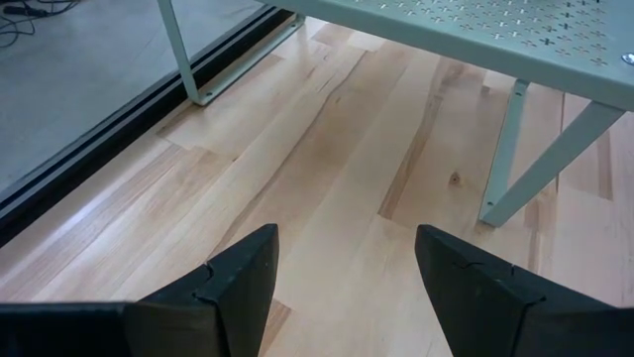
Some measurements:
<question>i need the depth for the surface at 83,227
Give it in cm.</question>
<answer>24.2 cm.</answer>
<question>i need the depth for the surface at 27,194
Give it in cm.</question>
<answer>23.6 cm.</answer>
<question>i need the depth for the surface at 98,78
Give it in cm.</question>
<answer>171.5 cm.</answer>
<question>i need the depth for the surface at 468,28
Give it in cm.</question>
<answer>16.9 cm.</answer>
<question>i need the depth for the surface at 134,330
Give it in cm.</question>
<answer>3.6 cm.</answer>
